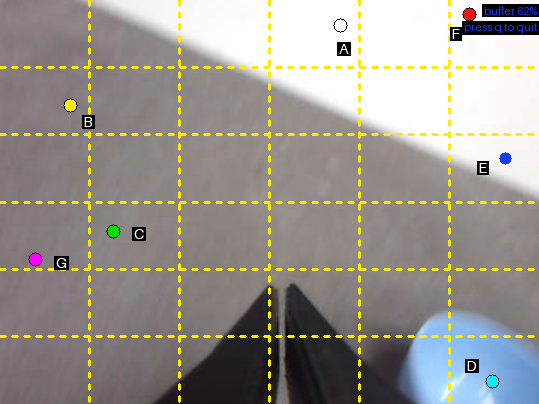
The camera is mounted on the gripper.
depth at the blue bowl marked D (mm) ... 325
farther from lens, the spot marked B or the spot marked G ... spot marked B
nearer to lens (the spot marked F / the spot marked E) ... spot marked F
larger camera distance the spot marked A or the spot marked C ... spot marked A
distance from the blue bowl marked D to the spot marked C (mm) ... 275
